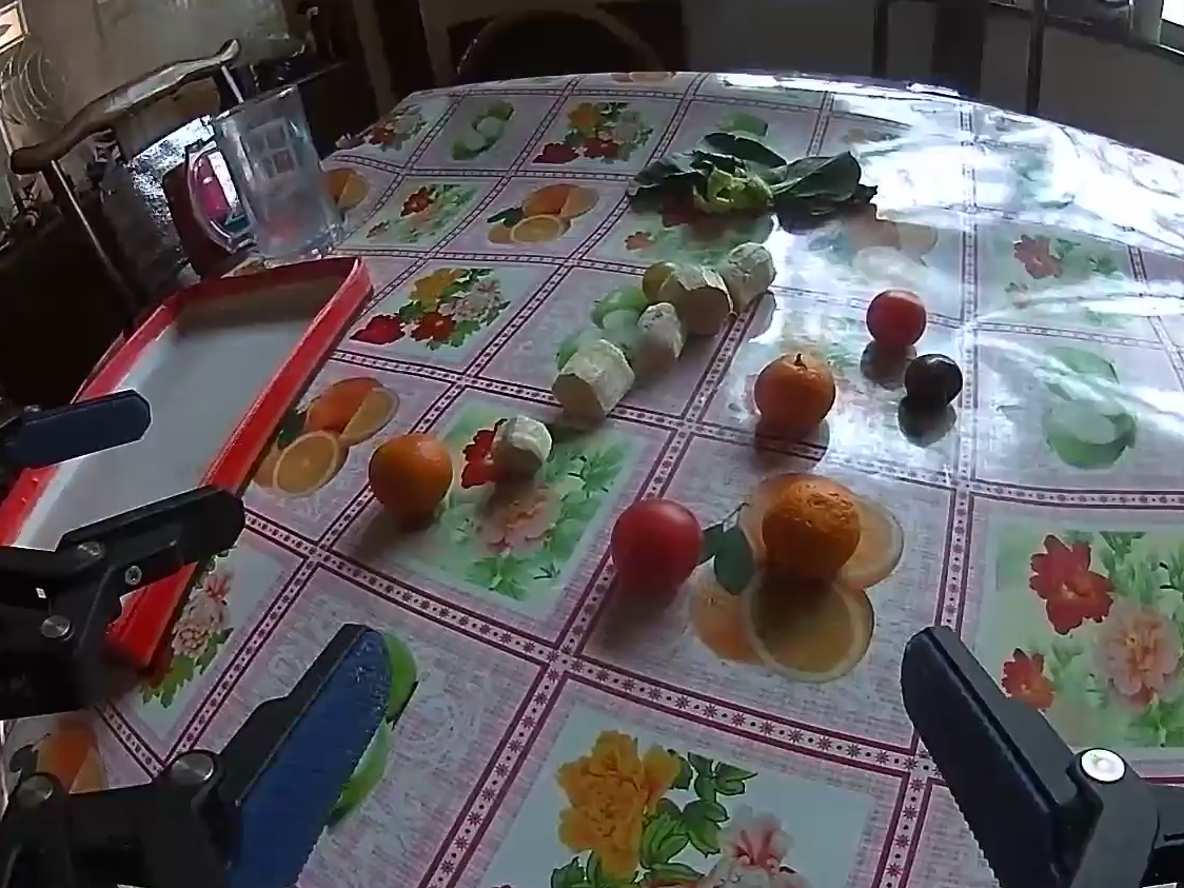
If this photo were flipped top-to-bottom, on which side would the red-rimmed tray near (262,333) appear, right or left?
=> Left
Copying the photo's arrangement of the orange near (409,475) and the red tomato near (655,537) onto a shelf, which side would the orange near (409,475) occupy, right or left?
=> Left
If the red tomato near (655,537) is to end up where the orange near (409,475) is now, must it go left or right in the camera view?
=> Left
